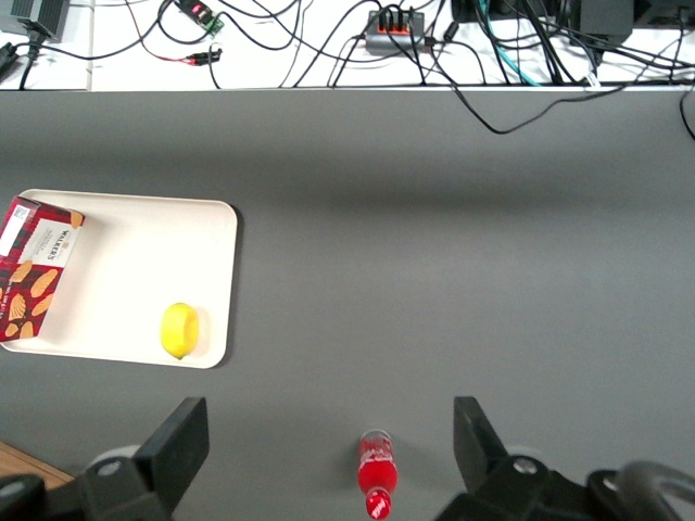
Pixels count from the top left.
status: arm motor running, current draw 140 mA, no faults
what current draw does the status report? 140 mA
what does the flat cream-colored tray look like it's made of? smooth plastic
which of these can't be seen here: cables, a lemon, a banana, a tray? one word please banana
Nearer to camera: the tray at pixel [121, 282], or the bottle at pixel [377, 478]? bottle
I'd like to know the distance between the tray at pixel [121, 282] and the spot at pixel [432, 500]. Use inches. 23.8
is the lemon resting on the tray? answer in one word yes
